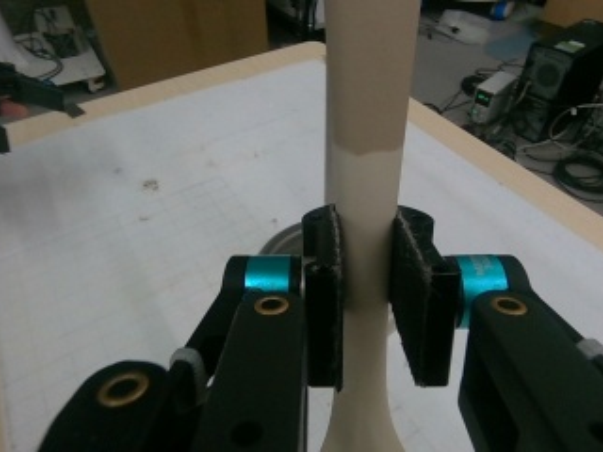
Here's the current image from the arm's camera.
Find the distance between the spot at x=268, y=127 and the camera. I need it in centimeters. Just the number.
55.3
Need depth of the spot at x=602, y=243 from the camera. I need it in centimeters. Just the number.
40.2
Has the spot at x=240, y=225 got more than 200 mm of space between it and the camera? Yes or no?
Yes
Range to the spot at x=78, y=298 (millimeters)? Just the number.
370
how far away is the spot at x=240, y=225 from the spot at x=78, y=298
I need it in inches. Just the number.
6.3
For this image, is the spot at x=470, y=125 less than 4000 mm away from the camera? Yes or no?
Yes
